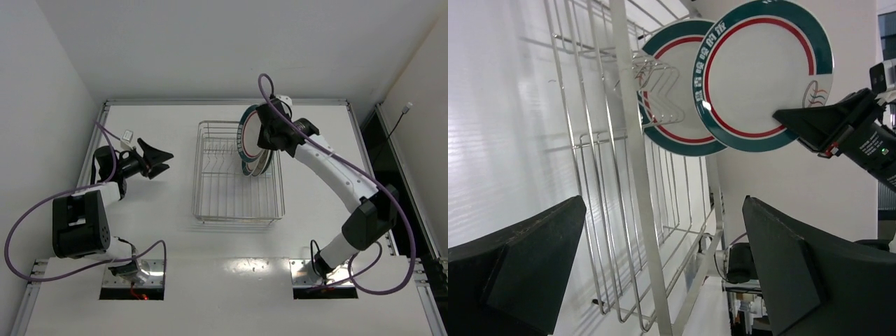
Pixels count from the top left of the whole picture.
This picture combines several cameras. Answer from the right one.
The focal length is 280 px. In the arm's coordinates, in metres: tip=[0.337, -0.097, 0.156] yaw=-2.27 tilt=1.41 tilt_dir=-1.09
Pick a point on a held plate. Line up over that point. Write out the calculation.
Held plate: pixel (759, 69)
Spot straight below the gripper: (476, 216)
Gap right in the picture ≈ 0.210 m
Gap up in the picture ≈ 0.212 m
Picture right, in the arm's axes = (cos(yaw), sin(yaw)) = (cos(-2.27), sin(-2.27)) = (-0.644, -0.765)
Picture up, in the arm's axes = (-sin(yaw), cos(yaw)) = (0.765, -0.644)
Move = gap right × picture right + gap up × picture up = 0.210 × (-0.644, -0.765) + 0.212 × (0.765, -0.644) = (0.027, -0.297) m
Goal = tip + move = (0.337, -0.097) + (0.027, -0.297) = (0.364, -0.394) m
Distance to move = √(0.027² + (-0.297)²) = 0.298 m
Lined up before moving (within 0.02 m)? 0.298 ≥ 0.02, so no
